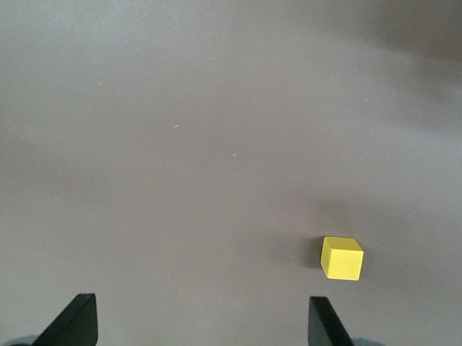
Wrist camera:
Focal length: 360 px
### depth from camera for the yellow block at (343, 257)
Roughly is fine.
About 55cm from the camera.

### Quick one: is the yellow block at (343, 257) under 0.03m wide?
no

